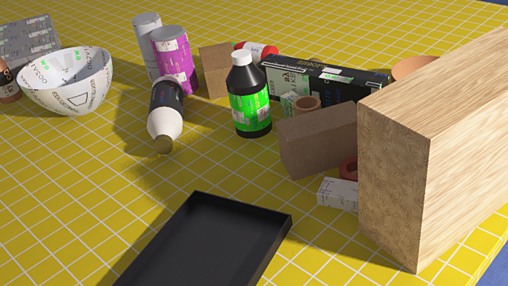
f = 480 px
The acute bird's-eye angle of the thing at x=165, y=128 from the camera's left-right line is 84°.
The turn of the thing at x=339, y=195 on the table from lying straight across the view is 25°.
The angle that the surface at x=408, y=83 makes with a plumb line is 90°.
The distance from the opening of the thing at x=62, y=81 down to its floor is 8.3 centimeters.
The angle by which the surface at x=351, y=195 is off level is 1°.
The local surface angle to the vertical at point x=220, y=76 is 0°.
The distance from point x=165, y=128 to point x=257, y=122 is 14.6 centimeters.
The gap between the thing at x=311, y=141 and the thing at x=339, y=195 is 3.3 centimeters.
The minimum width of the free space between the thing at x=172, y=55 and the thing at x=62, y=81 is 8.1 centimeters.
